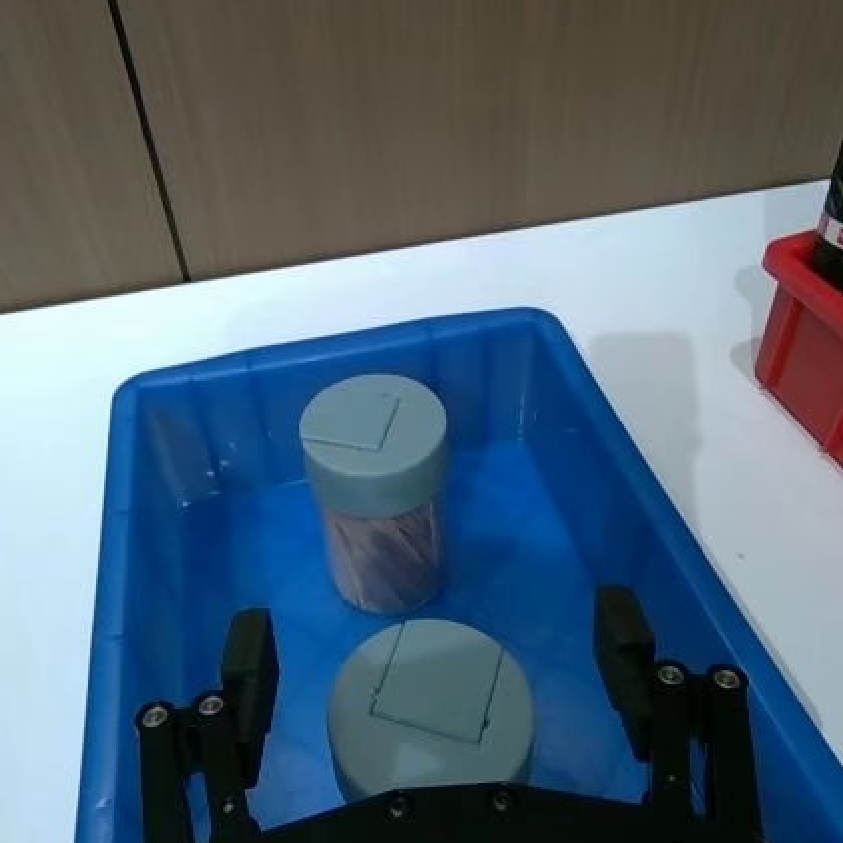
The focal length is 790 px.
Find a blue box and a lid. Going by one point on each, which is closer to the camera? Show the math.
Blue box: at (561, 511), depth ≈ 32.3 cm
Lid: at (373, 427), depth ≈ 25.4 cm
Depths: 25.4 < 32.3
Answer: lid
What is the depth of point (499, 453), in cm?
35.5
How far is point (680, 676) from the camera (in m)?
0.154
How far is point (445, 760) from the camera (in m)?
0.168
